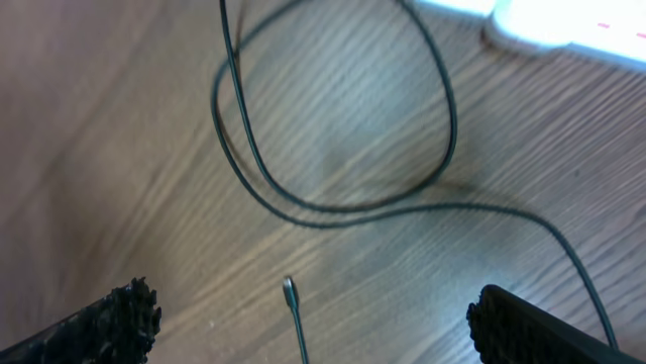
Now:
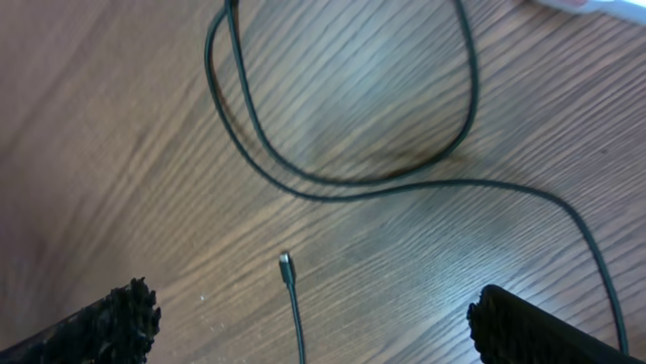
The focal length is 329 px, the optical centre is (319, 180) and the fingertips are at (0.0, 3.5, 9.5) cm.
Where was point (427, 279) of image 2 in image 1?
[423, 299]
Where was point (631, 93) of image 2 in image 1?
[595, 120]
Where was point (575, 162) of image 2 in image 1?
[551, 184]
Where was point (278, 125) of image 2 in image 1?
[278, 160]
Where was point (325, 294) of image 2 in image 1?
[327, 317]
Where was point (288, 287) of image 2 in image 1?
[292, 310]
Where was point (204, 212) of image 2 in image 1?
[212, 242]
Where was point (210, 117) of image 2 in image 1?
[216, 155]
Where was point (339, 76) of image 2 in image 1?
[331, 114]
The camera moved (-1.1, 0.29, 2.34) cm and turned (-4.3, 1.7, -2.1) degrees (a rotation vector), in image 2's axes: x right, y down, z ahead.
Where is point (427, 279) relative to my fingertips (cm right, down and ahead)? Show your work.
Match in image 1: (423, 299)
Lens distortion: small
Without the rotation = (423, 299) rotated by (4.3, -1.7, 2.1) degrees = (406, 274)
Disparity in x = 406 - 427 = -21 px
Pixels from centre = 406 - 319 = 87 px
Depth = (focal length · move right - pixels from centre · move ahead) / disparity = (329 · (-1.1) - 87 · 2.34) / (-21) = (-361.9 - 203.58) / (-21) = -565.48 / (-21) = 26.9 cm
Right of the camera = (x - centre x) · depth / focal length = (427 - 319) · 26.9 / 329 = 8.8 cm
Down from the camera = (y - centre y) · depth / focal length = (279 - 180) · 26.9 / 329 = 8.1 cm
From the fingertips = (right, down, depth) - fingertips = (8.8, 8.1, 26.9) - (0.0, 3.5, 9.5) = (8.8, 4.6, 17.4) cm
Would closing now pinch that exact spot? no
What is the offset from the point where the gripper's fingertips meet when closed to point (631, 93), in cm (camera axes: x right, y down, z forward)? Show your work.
Match in image 1: (595, 120)
Lens distortion: small
Without the rotation = (595, 120) rotated by (4.3, -1.7, 2.1) degrees = (585, 106)
Disparity in x = 585 - 631 = -46 px
Pixels from centre = 585 - 319 = 266 px
Depth = (focal length · move right - pixels from centre · move ahead) / disparity = (329 · (-1.1) - 266 · 2.34) / (-46) = (-361.9 - 622.44) / (-46) = -984.34 / (-46) = 21.4 cm
Right of the camera ≈ 20.5 cm
Down from the camera ≈ -5.7 cm
From the fingertips = (right, down, depth) - fingertips = (20.5, -5.7, 21.4) - (0.0, 3.5, 9.5) = (20.5, -9.2, 11.9) cm
Would closing now pinch that exact spot? no
